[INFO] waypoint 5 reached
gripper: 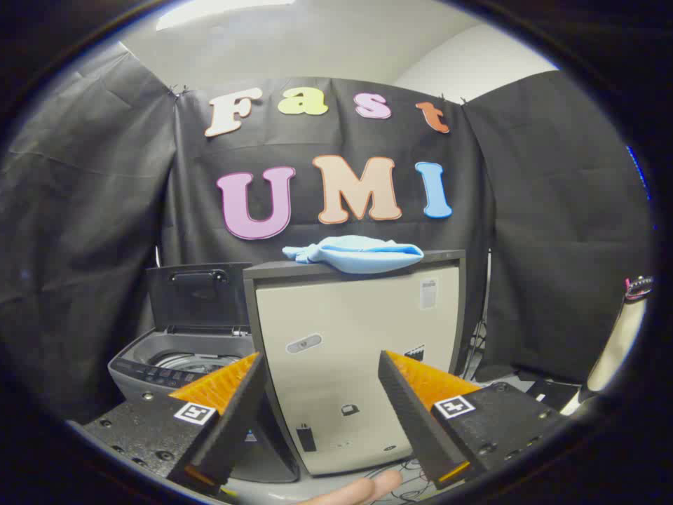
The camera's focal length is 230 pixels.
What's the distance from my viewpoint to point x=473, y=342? The camera is 1.082 m from point x=473, y=342.
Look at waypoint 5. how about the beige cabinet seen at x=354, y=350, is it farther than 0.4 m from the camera no
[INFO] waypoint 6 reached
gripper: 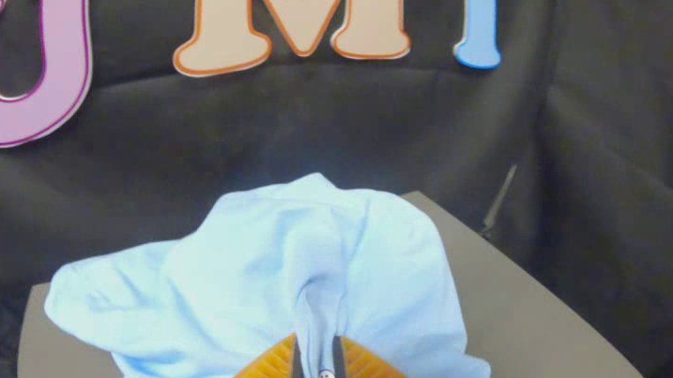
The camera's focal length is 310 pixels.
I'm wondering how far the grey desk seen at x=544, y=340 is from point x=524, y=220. My estimate is 0.933 m.
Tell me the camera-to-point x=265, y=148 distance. Looks like 0.433 m.
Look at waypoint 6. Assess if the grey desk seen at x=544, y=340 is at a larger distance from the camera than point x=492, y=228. no
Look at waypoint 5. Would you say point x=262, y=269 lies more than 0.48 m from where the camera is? no
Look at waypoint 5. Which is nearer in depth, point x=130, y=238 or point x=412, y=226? Going with point x=130, y=238.
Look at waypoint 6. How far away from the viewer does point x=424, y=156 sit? Maybe 0.592 m.
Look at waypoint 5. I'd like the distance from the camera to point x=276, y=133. About 0.791 m.
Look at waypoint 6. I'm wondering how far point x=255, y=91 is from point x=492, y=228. Estimated: 1.002 m.
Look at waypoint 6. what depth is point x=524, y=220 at Somewhere near 0.926 m.
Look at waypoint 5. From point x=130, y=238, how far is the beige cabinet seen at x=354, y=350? Approximately 0.759 m.
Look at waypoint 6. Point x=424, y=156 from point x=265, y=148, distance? It's about 0.318 m.
